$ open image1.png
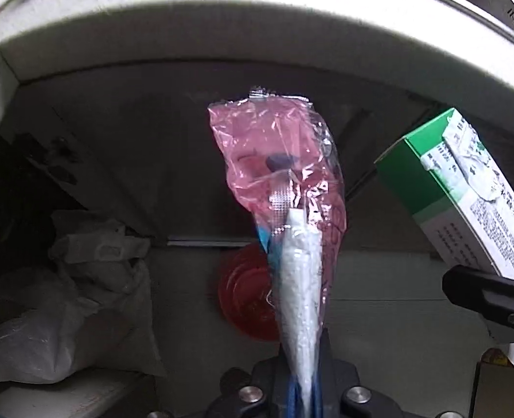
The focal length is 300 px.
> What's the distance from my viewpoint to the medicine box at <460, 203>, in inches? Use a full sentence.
The z-distance from the camera to the medicine box at <460, 203> is 4 in.
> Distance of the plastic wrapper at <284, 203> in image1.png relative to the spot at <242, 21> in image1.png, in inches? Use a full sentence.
The Euclidean distance from the spot at <242, 21> in image1.png to the plastic wrapper at <284, 203> in image1.png measures 5 in.
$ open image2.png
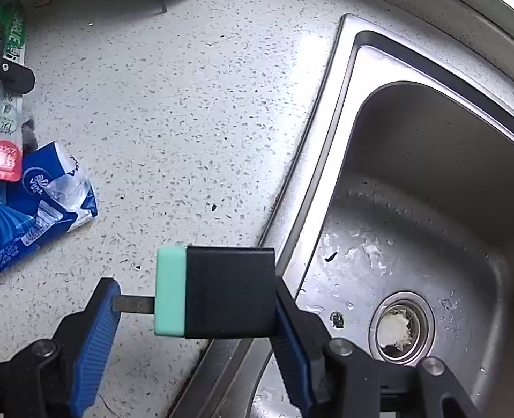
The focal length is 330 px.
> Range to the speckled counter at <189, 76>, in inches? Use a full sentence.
The distance from the camera to the speckled counter at <189, 76> is 9 in.
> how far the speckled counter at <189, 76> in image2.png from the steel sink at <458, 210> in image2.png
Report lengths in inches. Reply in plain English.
Straight-line distance, the speckled counter at <189, 76> in image2.png to the steel sink at <458, 210> in image2.png: 15 in.
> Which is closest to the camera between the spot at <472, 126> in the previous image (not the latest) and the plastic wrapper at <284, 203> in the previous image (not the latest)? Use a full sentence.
The nearer to the camera, of the spot at <472, 126> in the previous image (not the latest) and the plastic wrapper at <284, 203> in the previous image (not the latest), is the plastic wrapper at <284, 203> in the previous image (not the latest).
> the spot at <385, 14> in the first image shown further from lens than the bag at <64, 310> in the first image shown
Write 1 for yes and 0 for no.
0
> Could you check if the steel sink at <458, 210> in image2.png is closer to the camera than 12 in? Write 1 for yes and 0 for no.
0
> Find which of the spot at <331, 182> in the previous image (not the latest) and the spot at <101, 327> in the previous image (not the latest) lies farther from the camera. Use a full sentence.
Given the spot at <331, 182> in the previous image (not the latest) and the spot at <101, 327> in the previous image (not the latest), the farther one from the lens is the spot at <101, 327> in the previous image (not the latest).
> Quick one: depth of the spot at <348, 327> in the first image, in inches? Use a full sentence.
Along the camera's viewing axis, the spot at <348, 327> in the first image is 34 in out.
